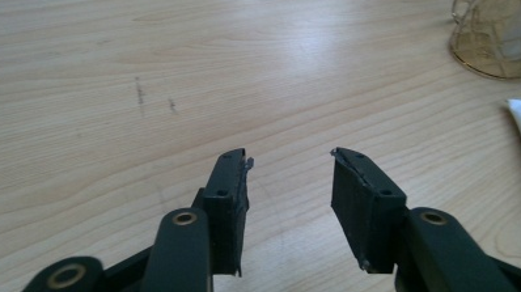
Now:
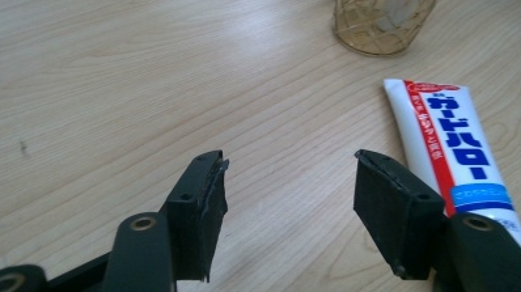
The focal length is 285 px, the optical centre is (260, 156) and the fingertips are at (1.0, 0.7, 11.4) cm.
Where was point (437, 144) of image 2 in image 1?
out of view
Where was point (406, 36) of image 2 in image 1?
out of view
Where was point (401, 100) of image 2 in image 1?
out of view
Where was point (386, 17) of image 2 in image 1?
[520, 41]
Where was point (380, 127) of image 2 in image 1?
[504, 143]
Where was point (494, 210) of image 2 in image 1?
out of view
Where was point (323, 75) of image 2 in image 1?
[442, 88]
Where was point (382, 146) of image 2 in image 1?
[507, 160]
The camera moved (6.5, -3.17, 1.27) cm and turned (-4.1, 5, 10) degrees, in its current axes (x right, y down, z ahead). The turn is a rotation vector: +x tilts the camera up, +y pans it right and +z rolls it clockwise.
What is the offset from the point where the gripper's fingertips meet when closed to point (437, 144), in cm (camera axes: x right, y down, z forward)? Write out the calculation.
In image 1: out of view, so can't triangulate
Estimated depth: about 15.8 cm
Right of the camera = (x - centre x) * depth / focal length = (437 - 260) * 15.8 / 285 = 9.8 cm
Down from the camera = (y - centre y) * depth / focal length = (144 - 156) * 15.8 / 285 = -0.7 cm
From the fingertips = (right, down, depth) - fingertips = (9.8, -0.7, 15.8) - (1.0, 0.7, 11.4) = (8.8, -1.4, 4.4) cm
Between the fingers? no
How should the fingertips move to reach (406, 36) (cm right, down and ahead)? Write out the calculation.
In image 1: out of view, so can't triangulate
Estimated depth: about 22.0 cm
Right of the camera: about 11.4 cm
Down from the camera: about -9.4 cm
From the fingertips = (right, down, depth) - fingertips = (11.4, -9.4, 22.0) - (1.0, 0.7, 11.4) = (10.4, -10.1, 10.6) cm
Between the fingers? no
